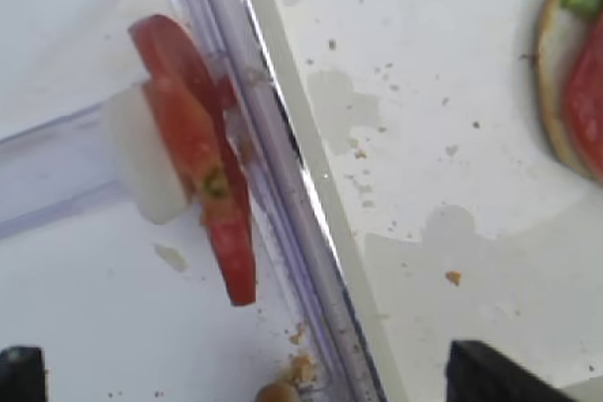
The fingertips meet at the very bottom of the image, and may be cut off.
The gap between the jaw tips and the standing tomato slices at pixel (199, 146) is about 8.7 cm.
